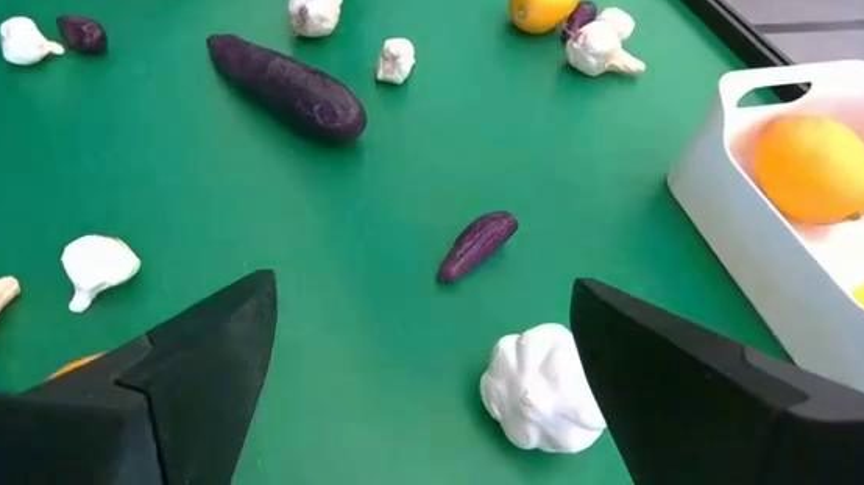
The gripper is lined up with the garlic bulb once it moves 59 mm right and 93 mm down.
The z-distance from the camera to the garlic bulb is 215 mm.
